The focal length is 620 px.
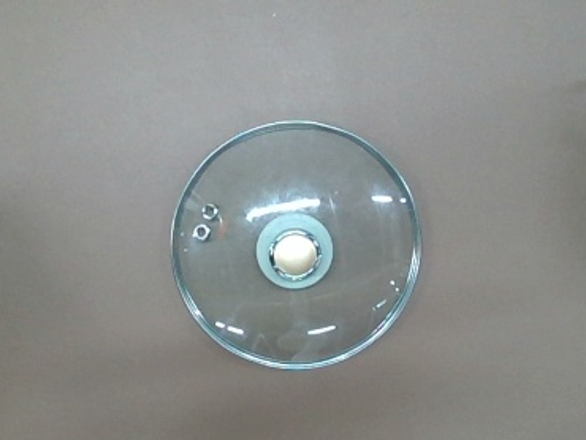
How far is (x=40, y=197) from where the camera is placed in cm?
58.5

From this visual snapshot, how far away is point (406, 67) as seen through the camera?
1.937ft

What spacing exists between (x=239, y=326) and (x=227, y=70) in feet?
0.809

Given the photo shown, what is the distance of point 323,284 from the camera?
1.968 ft

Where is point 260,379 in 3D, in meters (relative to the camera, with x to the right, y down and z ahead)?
(-0.033, 0.159, 0.604)

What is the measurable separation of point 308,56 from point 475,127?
0.563 feet

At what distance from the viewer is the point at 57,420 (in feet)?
1.964

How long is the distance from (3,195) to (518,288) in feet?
1.672

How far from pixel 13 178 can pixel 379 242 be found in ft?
1.183

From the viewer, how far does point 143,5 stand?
22.77 inches

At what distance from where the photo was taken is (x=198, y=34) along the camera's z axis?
58.2cm

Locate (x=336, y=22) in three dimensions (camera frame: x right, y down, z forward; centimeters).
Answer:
(3.9, -18.2, 58.5)

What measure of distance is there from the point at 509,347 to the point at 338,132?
269 mm

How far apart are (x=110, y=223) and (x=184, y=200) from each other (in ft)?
0.253

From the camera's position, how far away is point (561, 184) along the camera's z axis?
23.70 inches

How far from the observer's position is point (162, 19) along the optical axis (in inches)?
22.81

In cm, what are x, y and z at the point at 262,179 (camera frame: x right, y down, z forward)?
(-3.0, -3.8, 59.2)

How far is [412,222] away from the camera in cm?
59.7
